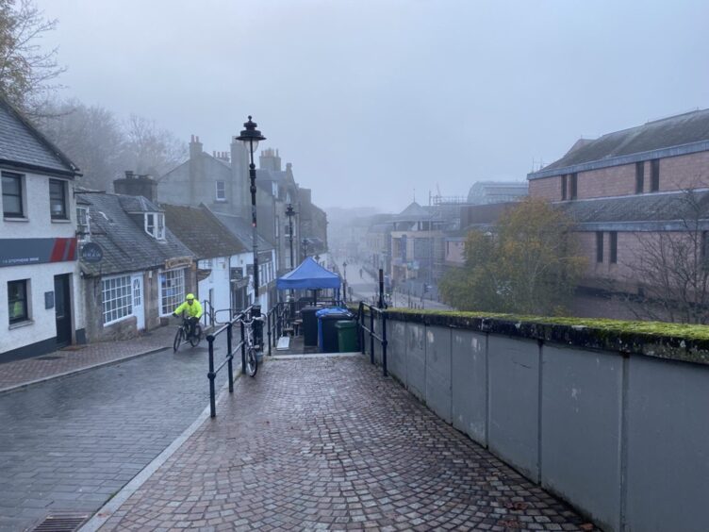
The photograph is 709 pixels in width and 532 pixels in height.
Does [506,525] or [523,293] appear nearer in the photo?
[506,525]

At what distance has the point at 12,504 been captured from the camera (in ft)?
16.1

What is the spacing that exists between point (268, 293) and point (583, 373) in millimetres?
39731

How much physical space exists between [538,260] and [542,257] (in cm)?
29

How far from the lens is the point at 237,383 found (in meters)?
9.55

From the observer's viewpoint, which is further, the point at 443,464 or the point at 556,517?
the point at 443,464

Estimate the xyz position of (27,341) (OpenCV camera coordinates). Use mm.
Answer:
(-8572, 1991, 14438)

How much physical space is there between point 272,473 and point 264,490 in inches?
15.1

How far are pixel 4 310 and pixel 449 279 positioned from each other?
99.4 feet

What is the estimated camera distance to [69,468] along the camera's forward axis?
578 centimetres

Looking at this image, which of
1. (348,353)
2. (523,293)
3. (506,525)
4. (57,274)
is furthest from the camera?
(523,293)

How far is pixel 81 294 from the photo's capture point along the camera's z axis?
1747 centimetres

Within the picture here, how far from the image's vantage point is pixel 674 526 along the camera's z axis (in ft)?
11.0

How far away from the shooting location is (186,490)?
16.4ft

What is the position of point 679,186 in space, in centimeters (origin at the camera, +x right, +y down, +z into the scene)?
(1719, -422, 2912)

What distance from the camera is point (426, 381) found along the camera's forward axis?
7.57 meters

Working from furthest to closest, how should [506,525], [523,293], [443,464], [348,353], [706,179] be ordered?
[523,293] > [706,179] > [348,353] > [443,464] > [506,525]

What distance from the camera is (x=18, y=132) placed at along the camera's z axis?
51.5 ft

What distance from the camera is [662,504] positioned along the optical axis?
136 inches

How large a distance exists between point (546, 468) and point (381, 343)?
5.51m

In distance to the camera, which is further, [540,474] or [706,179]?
[706,179]

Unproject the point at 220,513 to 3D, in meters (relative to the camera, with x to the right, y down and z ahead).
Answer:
(-1.11, 2.05, 4.55)

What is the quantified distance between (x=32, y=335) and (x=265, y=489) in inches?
487
